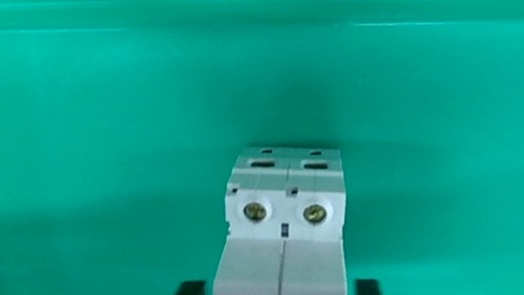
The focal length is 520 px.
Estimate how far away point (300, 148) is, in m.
0.19
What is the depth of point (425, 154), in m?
0.19
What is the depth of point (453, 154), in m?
0.19
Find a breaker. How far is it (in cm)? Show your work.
Position in the image: (280, 264)
Opposite edges: (213, 292), (346, 292)
Apparent span = 346 - 213 = 133 px
Real span ≈ 3.5 cm
Distance = focal length × real span / apparent span = 520 × 3.5 / 133 = 13.7 cm
